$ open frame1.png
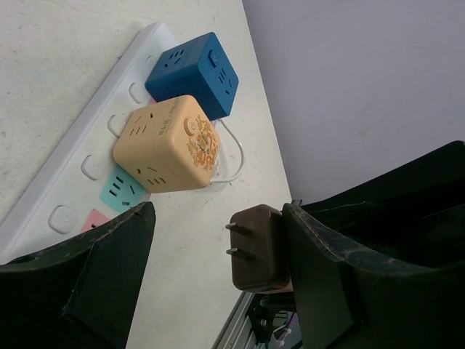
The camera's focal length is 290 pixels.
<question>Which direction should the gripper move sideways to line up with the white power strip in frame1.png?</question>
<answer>Left.</answer>
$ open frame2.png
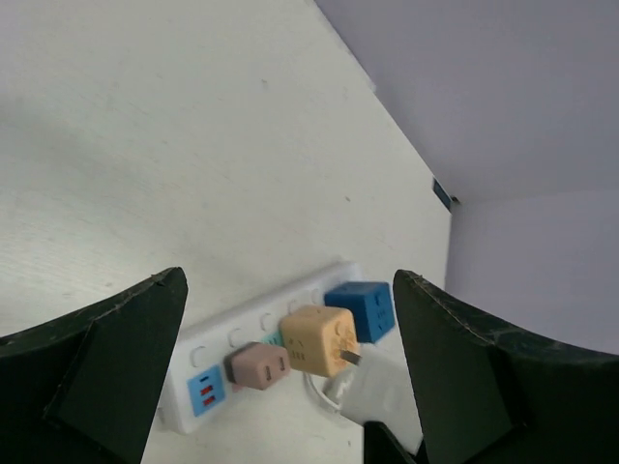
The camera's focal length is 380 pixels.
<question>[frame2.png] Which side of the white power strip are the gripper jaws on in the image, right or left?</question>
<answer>Right.</answer>
